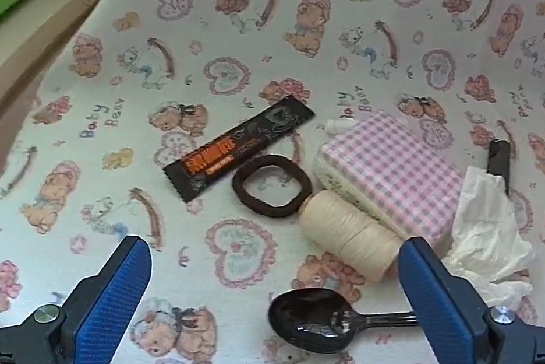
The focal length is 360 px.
If y grows downward from the top of the photo, does the pink checked packet at (393, 177) have a bigger y than the crumpled white tissue?
no

Would the crumpled white tissue mostly fit inside a crop of the image's left half?
no

Panning a tight window horizontally from the black snack wrapper toward the crumpled white tissue: is that a pan to the left or right?
right

In top-left-origin pixel coordinates, is the y of the black snack wrapper minus the y of the crumpled white tissue positive or negative?
negative

To keep a napkin apart from the pink checked packet at (393, 177), which side of the photo, right or left, should it be placed on?
left

